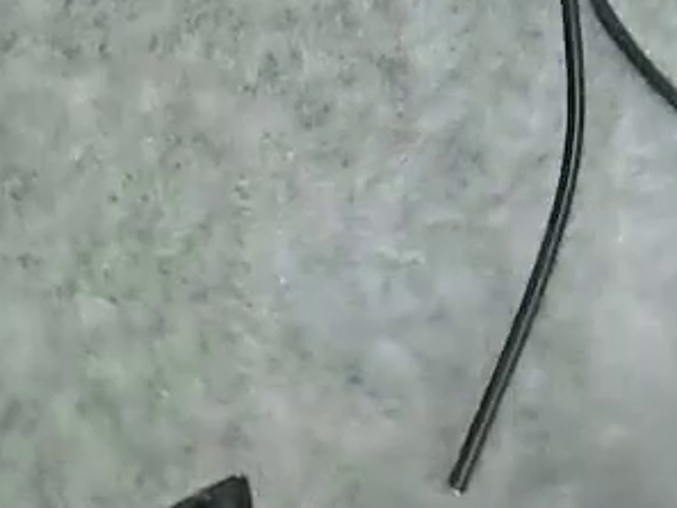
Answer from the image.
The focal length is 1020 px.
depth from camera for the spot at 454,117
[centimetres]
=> 22.5
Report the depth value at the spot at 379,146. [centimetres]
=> 21.9
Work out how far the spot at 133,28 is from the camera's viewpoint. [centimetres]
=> 20.7
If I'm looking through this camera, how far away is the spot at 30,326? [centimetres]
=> 19.1
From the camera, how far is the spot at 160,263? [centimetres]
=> 20.1
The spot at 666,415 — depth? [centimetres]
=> 23.1
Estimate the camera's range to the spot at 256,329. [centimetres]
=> 20.5
